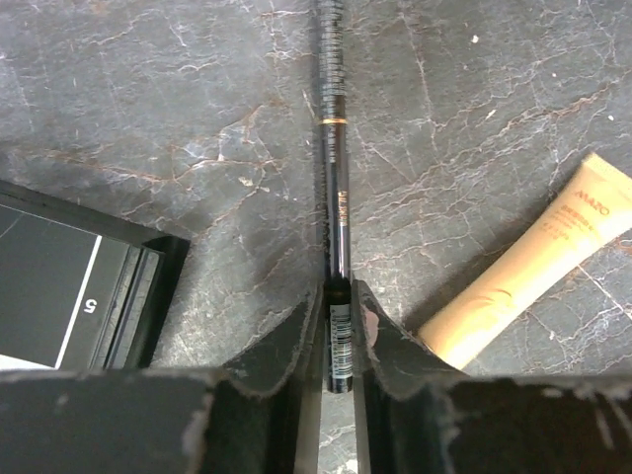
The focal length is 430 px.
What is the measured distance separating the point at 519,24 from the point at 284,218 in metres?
0.112

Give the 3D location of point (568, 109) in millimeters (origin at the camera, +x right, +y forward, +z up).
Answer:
(96, 156, 49)

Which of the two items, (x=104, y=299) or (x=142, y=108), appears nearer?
(x=104, y=299)

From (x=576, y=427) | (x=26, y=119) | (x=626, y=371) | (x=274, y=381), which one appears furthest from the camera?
(x=626, y=371)

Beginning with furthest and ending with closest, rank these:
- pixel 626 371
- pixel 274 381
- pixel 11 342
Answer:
1. pixel 626 371
2. pixel 11 342
3. pixel 274 381

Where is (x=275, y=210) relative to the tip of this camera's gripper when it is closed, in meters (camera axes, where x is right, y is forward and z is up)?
(-0.021, 0.000, 0.028)

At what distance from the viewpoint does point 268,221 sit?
0.490 ft

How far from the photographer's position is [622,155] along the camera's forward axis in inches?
6.30

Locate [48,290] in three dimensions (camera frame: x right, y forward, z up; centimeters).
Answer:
(-6.5, 10.8, -1.3)

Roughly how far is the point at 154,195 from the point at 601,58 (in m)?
0.172

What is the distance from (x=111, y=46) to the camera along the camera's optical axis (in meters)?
0.140

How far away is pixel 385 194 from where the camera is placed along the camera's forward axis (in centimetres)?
15.2

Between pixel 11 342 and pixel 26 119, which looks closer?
pixel 11 342

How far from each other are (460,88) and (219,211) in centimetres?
9.7

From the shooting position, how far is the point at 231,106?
0.145m

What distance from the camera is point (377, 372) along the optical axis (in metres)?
0.072

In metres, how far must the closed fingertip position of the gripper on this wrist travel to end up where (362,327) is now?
0.050

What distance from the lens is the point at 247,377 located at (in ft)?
0.236

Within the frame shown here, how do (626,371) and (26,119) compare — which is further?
(626,371)

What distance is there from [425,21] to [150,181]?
0.110 meters

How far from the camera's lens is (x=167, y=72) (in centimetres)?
14.2

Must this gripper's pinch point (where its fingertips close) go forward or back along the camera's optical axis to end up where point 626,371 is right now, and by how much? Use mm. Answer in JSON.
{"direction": "forward", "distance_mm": 19}

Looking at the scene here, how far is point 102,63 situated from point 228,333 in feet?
0.320

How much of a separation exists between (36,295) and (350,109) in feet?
0.354

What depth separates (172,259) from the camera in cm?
13.9

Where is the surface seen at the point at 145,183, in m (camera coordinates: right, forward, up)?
(-0.056, 0.145, 0.018)

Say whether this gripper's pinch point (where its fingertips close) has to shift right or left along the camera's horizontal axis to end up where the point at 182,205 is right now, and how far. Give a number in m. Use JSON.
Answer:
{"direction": "left", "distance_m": 0.052}
